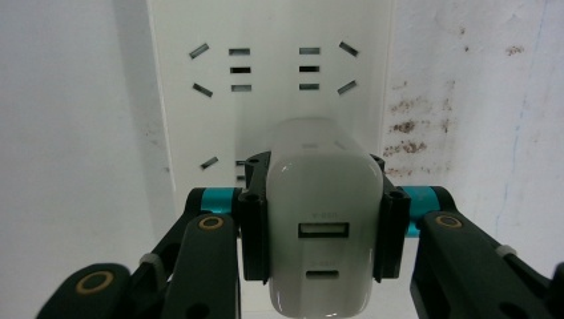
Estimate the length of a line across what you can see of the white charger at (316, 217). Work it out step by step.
Actual span ≈ 2.9 cm
Endpoints: (269, 217), (377, 217)
Span in the image = 377 - 269 = 108 px
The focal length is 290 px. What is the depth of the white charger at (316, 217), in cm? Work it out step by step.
Distance = focal length * actual span / span in the image = 290 * 2.9 / 108 = 7.8 cm
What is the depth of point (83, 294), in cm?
5.1
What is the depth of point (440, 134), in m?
0.15
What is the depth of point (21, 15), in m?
0.12
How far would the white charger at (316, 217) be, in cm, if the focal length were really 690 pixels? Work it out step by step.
Distance = focal length * actual span / span in the image = 690 * 2.9 / 108 = 18.5 cm
